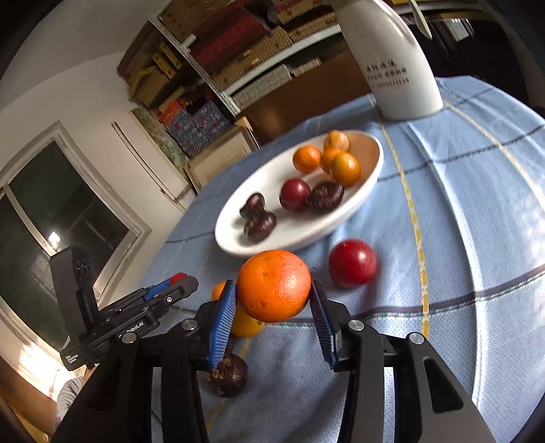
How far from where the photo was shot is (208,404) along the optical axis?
0.141 meters

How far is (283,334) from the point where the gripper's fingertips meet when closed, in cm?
6.1

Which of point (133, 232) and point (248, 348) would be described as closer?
point (248, 348)

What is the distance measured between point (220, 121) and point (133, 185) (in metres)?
0.752

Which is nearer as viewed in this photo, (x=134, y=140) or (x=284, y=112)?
(x=284, y=112)

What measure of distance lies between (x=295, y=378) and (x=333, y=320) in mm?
87

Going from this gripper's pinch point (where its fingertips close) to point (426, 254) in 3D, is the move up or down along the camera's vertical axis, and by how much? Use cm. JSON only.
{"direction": "up", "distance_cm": 1.9}

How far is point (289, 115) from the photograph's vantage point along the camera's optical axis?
1063 mm

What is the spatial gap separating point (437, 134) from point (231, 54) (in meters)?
1.114

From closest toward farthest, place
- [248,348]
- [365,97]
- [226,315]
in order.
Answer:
[226,315] < [248,348] < [365,97]

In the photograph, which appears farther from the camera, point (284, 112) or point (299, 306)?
point (284, 112)

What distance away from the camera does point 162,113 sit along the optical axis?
130.3cm

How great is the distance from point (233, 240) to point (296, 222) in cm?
8.8

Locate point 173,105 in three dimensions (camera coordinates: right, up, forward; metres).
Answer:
(-0.765, 0.965, 1.249)

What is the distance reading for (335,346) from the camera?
0.068 metres

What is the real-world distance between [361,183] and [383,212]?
4.9cm

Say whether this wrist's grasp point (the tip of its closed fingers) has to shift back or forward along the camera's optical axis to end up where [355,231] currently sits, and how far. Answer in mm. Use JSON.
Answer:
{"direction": "forward", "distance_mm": 67}

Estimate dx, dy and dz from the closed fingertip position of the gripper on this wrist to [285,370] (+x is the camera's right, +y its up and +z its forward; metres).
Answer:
(0.008, -0.070, 0.008)

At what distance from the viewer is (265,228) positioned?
0.249m

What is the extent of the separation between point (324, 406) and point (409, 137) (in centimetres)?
33.7

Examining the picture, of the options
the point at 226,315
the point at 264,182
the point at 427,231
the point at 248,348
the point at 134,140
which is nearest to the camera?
the point at 226,315

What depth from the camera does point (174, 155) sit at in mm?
1461

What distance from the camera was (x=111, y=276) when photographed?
101.8 centimetres

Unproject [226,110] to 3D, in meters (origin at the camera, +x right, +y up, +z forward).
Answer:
(-0.317, 0.810, 1.204)

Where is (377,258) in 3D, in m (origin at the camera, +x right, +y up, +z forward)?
(0.087, -0.022, 0.159)

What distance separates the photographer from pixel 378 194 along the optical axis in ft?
0.687

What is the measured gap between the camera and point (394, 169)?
219 millimetres
